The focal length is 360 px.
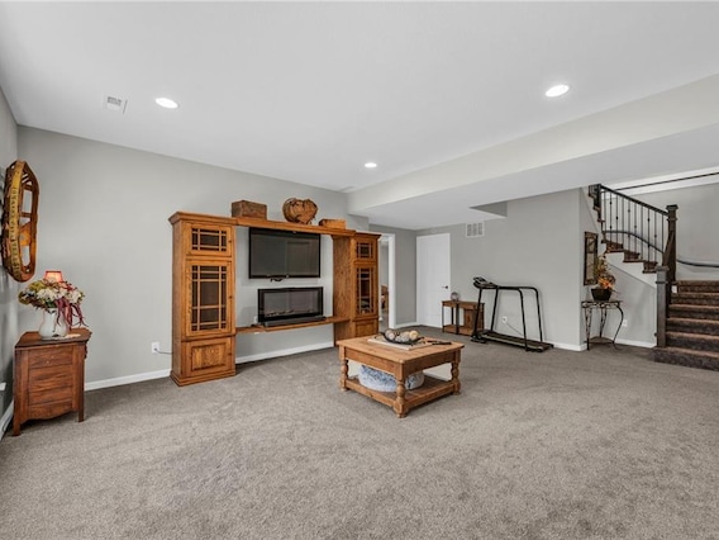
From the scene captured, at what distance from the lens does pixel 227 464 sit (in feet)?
7.50

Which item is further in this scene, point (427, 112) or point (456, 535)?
point (427, 112)

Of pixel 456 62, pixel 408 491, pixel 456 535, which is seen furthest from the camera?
pixel 456 62

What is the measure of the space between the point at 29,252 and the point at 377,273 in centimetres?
403

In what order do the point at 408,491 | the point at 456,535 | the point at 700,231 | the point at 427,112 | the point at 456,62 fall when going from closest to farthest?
the point at 456,535 → the point at 408,491 → the point at 456,62 → the point at 427,112 → the point at 700,231

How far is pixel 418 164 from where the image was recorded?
14.6ft

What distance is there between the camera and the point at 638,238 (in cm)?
645

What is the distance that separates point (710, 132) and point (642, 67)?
2.69ft

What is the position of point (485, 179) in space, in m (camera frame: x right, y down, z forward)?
(1.38, -0.98, 3.92)

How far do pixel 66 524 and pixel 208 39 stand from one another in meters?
2.65

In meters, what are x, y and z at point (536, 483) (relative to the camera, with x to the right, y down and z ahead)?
(1.01, 1.22, 2.05)

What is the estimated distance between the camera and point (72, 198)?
12.0ft

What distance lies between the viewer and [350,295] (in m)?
5.29

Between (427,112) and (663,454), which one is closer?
(663,454)

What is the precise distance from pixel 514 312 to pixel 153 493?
572 cm

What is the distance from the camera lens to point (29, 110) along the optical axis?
3.11 m

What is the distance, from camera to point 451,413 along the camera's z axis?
302cm

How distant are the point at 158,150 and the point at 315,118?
199 centimetres

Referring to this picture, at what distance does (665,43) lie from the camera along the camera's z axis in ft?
6.97

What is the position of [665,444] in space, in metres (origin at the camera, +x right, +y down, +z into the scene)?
(2.13, 1.21, 2.49)

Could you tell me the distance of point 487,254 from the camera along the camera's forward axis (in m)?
6.69

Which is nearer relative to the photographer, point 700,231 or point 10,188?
point 10,188

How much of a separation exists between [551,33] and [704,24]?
82 centimetres
